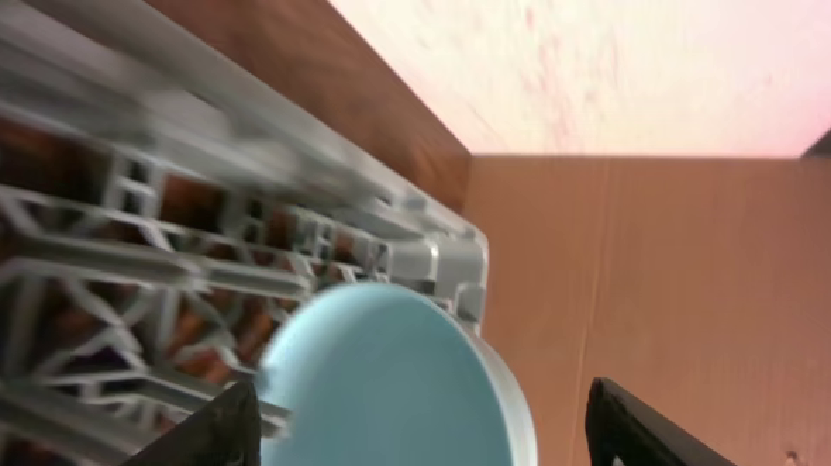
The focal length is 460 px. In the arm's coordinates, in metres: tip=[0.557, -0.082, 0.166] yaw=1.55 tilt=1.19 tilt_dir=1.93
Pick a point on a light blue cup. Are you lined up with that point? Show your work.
Light blue cup: pixel (366, 368)
Spot straight below the gripper: (17, 336)
Error right in the picture ≈ 0.079 m
Error up in the picture ≈ -0.022 m
Picture right, in the arm's axes = (cos(yaw), sin(yaw)) = (cos(1.55), sin(1.55)) = (0.021, 1.000)
Picture up, in the arm's axes = (-sin(yaw), cos(yaw)) = (-1.000, 0.021)
Move = error right × picture right + error up × picture up = 0.079 × (0.021, 1.000) + (-0.022) × (-1.000, 0.021) = (0.024, 0.079) m
Target = tip + move = (0.557, -0.082) + (0.024, 0.079) = (0.581, -0.003) m
Distance to move = √(0.024² + 0.079²) = 0.083 m
Lined up (within 0.02 m)? 0.083 ≥ 0.02, so no
